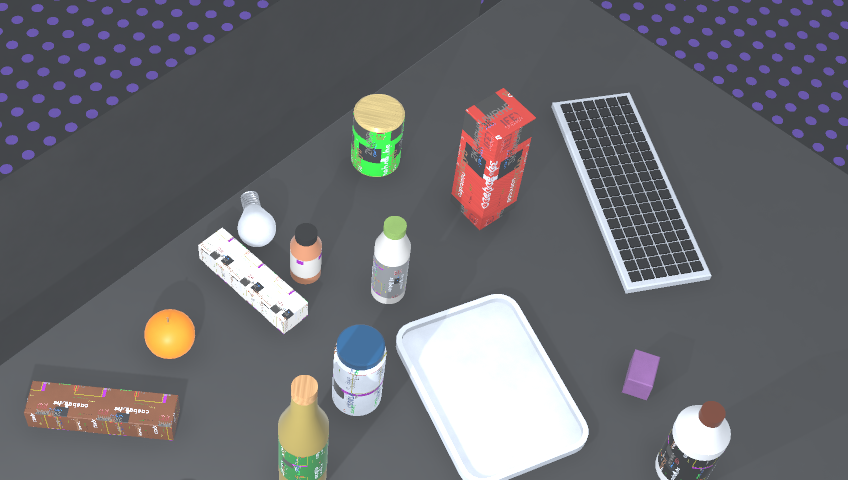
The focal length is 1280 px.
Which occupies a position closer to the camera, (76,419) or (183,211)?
(76,419)

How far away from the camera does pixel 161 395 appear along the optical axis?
1.623m

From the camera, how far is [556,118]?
200.2cm

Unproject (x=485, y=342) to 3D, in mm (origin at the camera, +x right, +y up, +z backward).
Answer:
(84, -140, -1752)

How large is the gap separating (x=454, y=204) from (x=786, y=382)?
20.99 inches

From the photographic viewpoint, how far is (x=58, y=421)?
1.606 m

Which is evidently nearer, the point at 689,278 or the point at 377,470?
the point at 377,470

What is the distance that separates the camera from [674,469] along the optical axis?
1.616 meters

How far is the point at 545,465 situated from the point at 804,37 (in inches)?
70.35

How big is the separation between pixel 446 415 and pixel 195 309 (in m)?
0.373

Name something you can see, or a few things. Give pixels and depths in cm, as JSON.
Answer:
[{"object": "keyboard", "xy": [630, 193], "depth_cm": 191.1}, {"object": "bottle", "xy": [305, 254], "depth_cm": 173.0}]

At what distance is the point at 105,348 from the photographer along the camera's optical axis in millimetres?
1699

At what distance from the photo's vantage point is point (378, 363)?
1.582 metres

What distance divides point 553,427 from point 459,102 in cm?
57.7

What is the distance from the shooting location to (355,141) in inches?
73.38

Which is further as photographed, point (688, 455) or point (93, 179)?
point (93, 179)

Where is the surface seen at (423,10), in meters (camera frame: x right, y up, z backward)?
(-0.001, 0.403, -2.242)

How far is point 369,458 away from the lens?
1.639m
